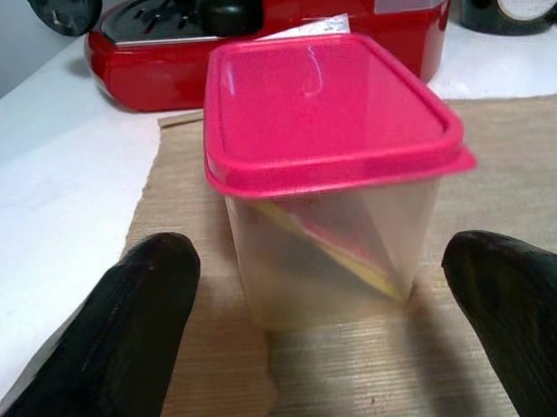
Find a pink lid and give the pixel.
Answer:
[330, 135]

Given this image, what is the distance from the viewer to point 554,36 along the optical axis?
33.6 cm

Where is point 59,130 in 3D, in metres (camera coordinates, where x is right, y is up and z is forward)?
(-0.138, 0.049, 0.260)

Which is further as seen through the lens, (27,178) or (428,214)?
(27,178)

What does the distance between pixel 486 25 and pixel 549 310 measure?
368 mm

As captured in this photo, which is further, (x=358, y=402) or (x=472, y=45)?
(x=472, y=45)

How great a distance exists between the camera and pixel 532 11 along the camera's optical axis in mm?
326

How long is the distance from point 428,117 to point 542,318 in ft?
0.19

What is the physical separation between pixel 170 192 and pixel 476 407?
0.15 m

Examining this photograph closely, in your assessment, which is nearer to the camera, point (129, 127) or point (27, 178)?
point (27, 178)

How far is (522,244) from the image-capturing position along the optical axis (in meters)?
0.08

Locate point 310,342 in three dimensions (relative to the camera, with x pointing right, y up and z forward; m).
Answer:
(0.010, -0.041, 0.123)

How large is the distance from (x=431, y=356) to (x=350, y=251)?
40 millimetres

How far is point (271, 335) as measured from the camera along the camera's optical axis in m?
0.13

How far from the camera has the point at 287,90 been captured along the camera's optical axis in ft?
0.41

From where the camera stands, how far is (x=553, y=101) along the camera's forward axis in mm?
239

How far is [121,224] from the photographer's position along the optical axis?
180 mm

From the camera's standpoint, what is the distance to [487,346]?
8.5 cm
